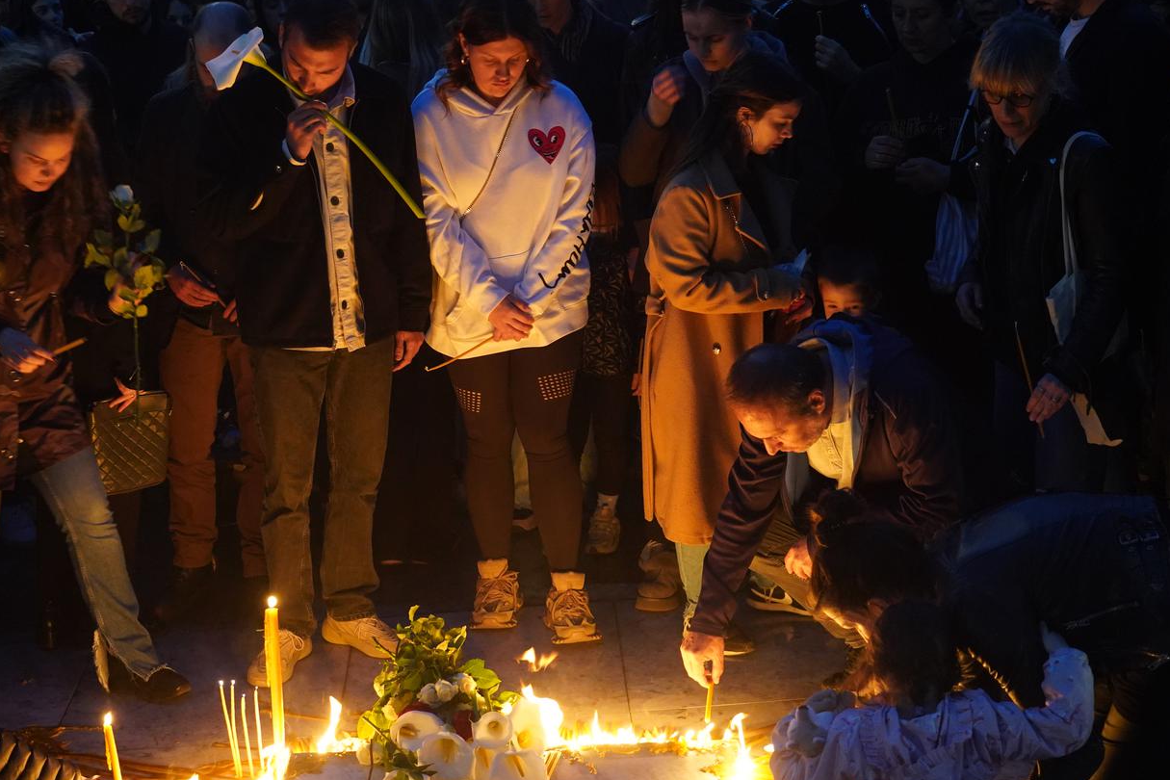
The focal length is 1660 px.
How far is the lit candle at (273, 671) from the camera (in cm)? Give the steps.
Edges: (268, 595), (280, 747)
Real span: about 38.4 cm
Span in the image = sqrt((280 - 268)^2 + (747 - 595)^2) = 152 px
Distance from the camera = focal length * real span / span in the image = 1660 * 38.4 / 152 = 419.4 cm
